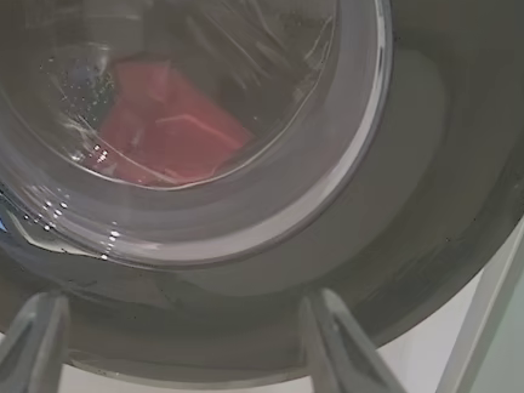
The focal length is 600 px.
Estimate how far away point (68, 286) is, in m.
0.486
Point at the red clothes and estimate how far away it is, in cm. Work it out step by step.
Location: (167, 125)
Edge pixels: (116, 97), (211, 176)
Size in the image = √((211 - 116)² + (176 - 97)²) = 124 px
Actual size ≈ 10.0 cm
Distance = focal length · actual size / size in the image = 600 · 10.0 / 124 = 48.4 cm
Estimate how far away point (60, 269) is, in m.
0.484
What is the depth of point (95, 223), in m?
0.499
